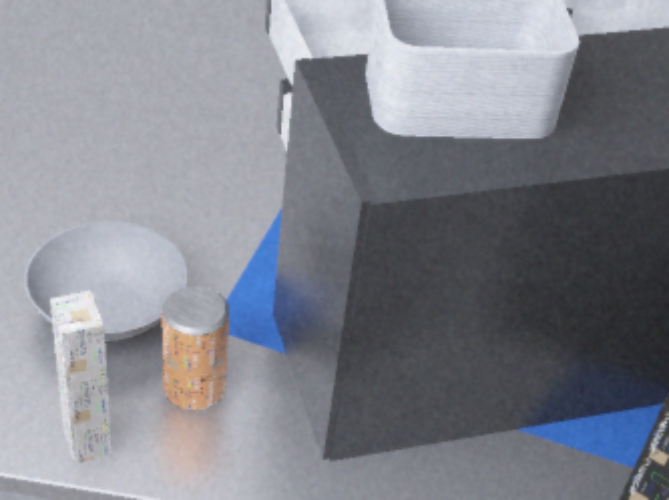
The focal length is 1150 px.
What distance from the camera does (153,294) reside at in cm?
129.0

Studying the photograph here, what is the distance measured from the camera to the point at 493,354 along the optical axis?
43.67 inches

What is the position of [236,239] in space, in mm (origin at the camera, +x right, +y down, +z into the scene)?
(-119, -12, 1383)

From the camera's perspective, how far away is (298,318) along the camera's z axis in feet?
3.874

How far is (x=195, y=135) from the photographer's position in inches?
60.09

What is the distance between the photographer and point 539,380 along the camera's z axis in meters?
1.161

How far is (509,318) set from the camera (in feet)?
3.537

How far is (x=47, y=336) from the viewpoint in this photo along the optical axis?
124.0 centimetres

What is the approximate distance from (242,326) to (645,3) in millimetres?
577

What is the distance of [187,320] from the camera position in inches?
43.75

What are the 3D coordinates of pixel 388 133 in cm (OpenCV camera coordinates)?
(4.6, -10.0, 99.8)

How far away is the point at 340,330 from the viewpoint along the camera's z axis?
103.3cm

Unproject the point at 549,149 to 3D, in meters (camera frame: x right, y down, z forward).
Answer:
(0.185, -0.086, 1.003)
